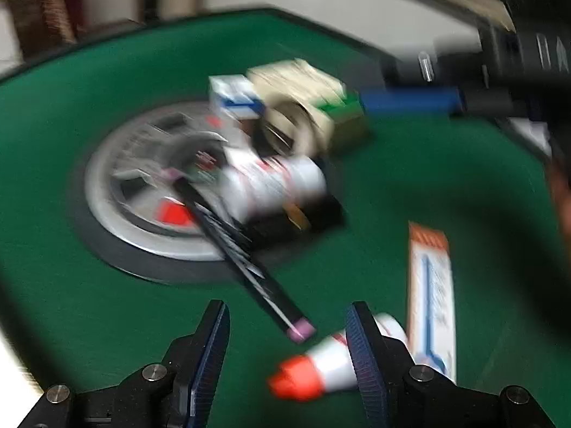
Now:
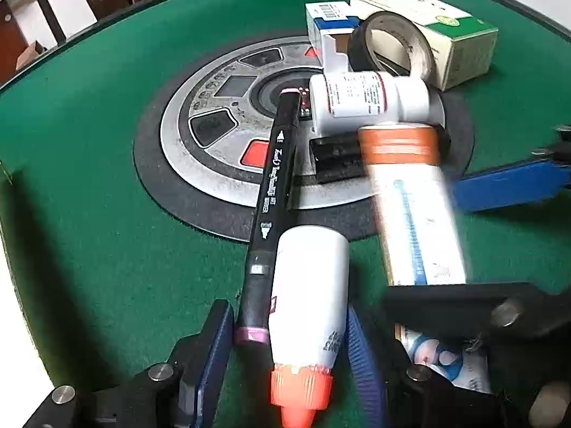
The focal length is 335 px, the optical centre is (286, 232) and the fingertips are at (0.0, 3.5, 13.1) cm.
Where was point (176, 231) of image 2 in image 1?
[110, 275]
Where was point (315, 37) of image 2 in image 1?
[216, 109]
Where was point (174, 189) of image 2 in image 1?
[103, 239]
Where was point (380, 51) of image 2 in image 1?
[272, 123]
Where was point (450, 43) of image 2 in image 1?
[332, 123]
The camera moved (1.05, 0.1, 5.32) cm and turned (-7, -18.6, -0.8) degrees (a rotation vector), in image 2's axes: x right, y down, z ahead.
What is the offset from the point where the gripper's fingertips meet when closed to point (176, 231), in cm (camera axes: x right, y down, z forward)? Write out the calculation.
Match in image 1: (110, 275)
Lens distortion: too large to triangulate
Depth by eye ≈ 16.2 cm
Right of the camera ≈ -5.5 cm
Down from the camera ≈ 0.0 cm
Offset = (right, down, depth) - fingertips = (-5.5, 0.0, 16.2) - (0.0, 3.5, 13.1) = (-5.5, -3.5, 3.1) cm
Between the fingers? no
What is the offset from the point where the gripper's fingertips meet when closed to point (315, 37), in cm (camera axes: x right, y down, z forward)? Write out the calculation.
Match in image 1: (216, 109)
Lens distortion: too large to triangulate
Depth by eye ≈ 22.0 cm
Right of the camera ≈ 2.2 cm
Down from the camera ≈ -14.7 cm
Offset = (right, down, depth) - fingertips = (2.2, -14.7, 22.0) - (0.0, 3.5, 13.1) = (2.2, -18.2, 8.9) cm
Between the fingers? no
